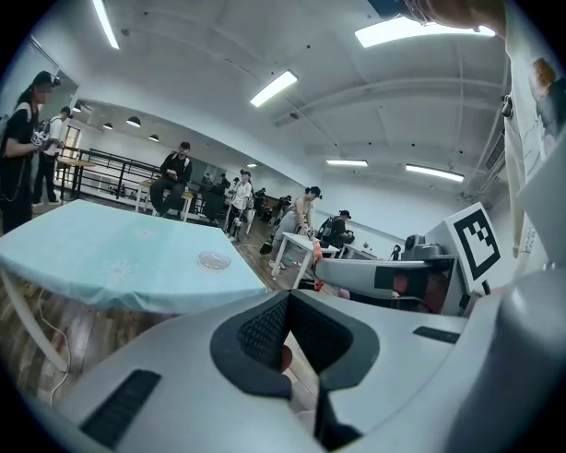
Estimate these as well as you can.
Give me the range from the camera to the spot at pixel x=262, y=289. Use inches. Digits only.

23.4

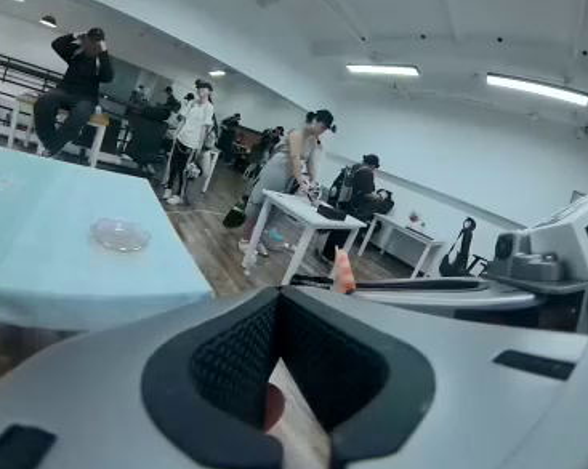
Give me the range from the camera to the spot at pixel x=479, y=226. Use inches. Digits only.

127.8

